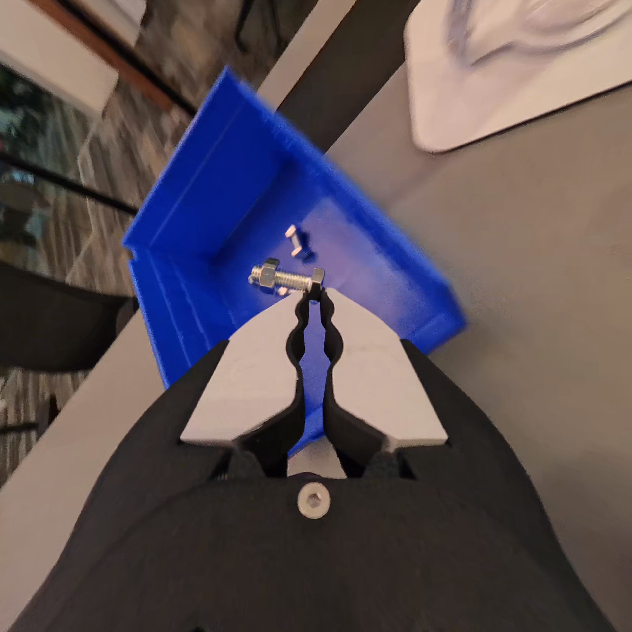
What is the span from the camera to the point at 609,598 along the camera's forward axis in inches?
5.88

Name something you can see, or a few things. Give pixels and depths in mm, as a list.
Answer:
- silver bolt (286, 277): 136 mm
- blue bin (212, 191): 310 mm

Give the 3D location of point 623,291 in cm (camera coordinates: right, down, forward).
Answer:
(18.9, -1.5, 16.2)

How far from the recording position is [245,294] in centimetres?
33.4

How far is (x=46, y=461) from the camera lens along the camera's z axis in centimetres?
72.0

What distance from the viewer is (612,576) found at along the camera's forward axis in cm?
15.0

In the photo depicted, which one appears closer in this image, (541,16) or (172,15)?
(541,16)

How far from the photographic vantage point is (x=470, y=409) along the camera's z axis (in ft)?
0.230

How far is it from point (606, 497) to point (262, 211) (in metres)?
0.383

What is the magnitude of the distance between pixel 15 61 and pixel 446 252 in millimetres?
4099

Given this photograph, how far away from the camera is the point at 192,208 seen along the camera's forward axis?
315 millimetres

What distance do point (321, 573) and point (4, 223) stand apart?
210.18 inches

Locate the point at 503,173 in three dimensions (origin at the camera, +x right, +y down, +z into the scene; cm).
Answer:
(14.4, -11.0, 20.4)

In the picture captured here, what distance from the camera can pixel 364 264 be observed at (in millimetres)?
252

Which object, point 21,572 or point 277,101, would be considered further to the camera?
point 21,572

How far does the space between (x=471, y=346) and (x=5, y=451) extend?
4.990m

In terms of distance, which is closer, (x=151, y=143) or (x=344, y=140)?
(x=344, y=140)

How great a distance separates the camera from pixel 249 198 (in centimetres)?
33.7
